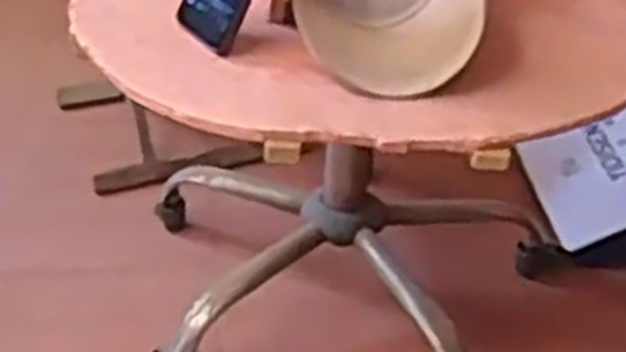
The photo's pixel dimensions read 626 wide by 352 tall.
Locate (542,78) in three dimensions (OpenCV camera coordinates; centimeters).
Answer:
(20.0, -8.5, 95.9)

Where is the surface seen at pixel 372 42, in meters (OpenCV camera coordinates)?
(0.050, -0.114, 0.930)

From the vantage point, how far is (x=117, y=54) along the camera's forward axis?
3.082 feet

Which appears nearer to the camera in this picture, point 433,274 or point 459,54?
point 459,54

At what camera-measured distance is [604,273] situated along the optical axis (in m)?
1.322

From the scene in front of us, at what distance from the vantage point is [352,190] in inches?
47.14

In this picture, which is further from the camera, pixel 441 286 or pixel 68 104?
pixel 68 104

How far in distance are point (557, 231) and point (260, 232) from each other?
36.6 cm

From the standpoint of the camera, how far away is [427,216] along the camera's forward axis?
127.2 cm

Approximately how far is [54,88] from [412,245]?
68.3cm

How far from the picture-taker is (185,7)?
0.961 m

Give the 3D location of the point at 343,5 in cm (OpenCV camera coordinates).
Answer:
(2.7, -15.6, 99.5)

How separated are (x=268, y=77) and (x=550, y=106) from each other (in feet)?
0.782

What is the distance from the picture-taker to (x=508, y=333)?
1.238 meters

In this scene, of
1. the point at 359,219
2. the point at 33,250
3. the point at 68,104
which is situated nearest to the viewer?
the point at 359,219

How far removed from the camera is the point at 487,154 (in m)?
0.877

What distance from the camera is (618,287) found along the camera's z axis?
1.309 m

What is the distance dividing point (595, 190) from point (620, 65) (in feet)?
1.480

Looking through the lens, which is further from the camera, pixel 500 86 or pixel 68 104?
pixel 68 104

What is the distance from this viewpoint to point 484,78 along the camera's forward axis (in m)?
0.954

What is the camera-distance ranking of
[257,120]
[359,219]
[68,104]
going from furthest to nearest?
[68,104]
[359,219]
[257,120]

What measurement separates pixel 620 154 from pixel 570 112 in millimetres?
530

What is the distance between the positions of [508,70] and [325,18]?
170 mm
